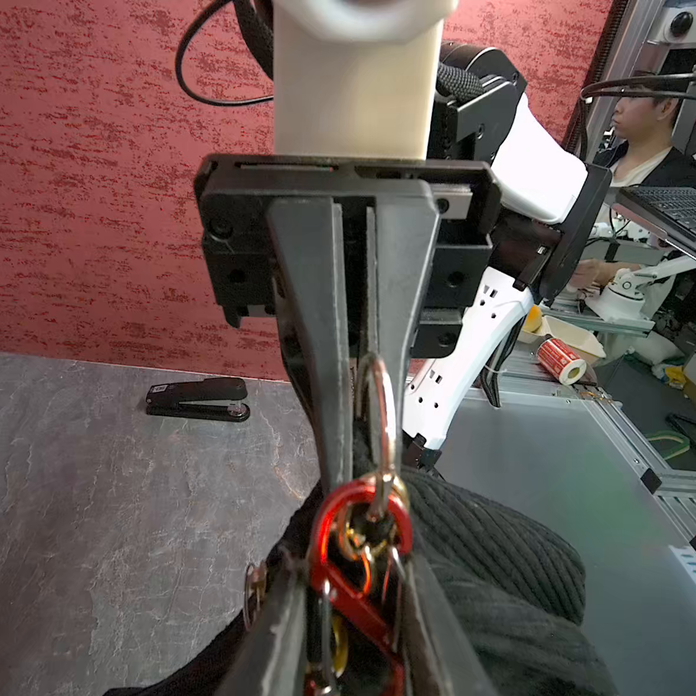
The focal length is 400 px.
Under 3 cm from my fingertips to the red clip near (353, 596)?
yes
